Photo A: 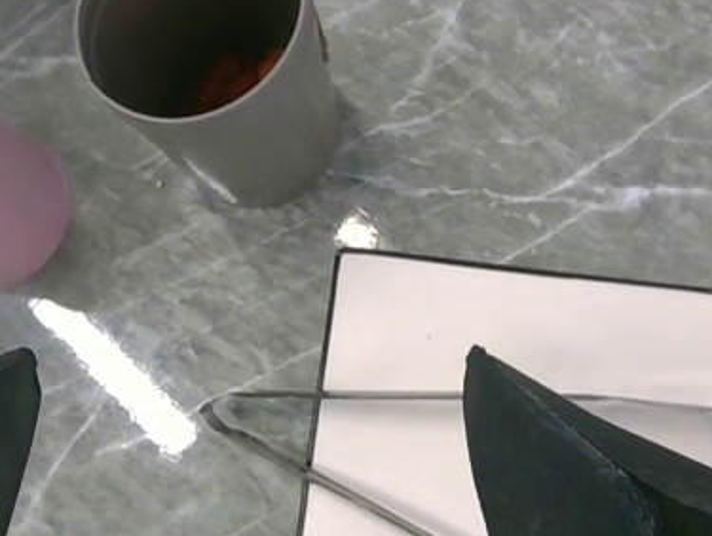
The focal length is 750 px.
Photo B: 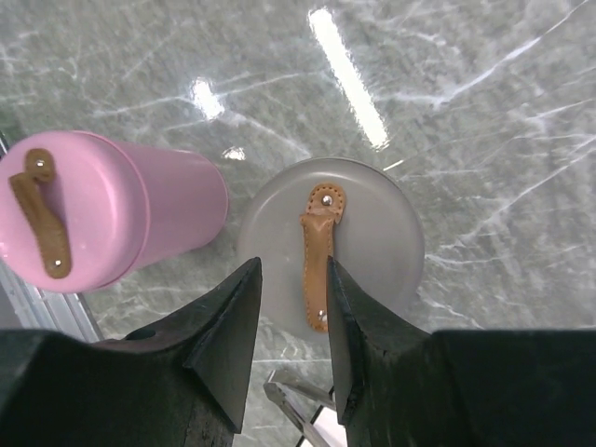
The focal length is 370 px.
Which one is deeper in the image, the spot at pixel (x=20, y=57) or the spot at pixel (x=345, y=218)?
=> The spot at pixel (x=20, y=57).
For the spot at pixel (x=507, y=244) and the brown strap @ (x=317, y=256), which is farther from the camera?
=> The spot at pixel (x=507, y=244).
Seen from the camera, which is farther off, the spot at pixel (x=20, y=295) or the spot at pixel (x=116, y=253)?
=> The spot at pixel (x=20, y=295).
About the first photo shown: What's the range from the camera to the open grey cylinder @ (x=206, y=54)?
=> 431 mm.
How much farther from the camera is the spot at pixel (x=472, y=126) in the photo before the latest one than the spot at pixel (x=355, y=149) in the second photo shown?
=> 109 mm.
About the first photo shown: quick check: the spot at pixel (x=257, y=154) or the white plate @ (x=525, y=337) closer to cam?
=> The spot at pixel (x=257, y=154).
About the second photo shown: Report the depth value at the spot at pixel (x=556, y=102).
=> 316 mm.
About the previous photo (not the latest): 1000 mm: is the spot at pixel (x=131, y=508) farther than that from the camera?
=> No.
